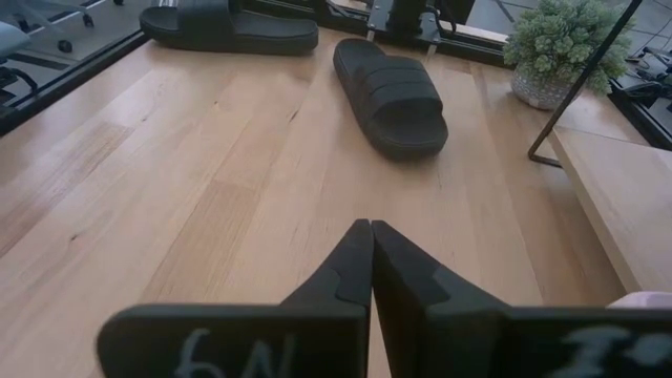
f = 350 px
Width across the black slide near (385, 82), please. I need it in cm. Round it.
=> 9 centimetres
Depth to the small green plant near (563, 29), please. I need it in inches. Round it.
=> Somewhere near 16 inches.
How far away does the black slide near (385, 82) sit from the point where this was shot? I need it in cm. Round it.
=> Maybe 36 centimetres.
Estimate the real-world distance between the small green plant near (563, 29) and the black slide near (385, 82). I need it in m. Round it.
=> I get 0.24 metres.
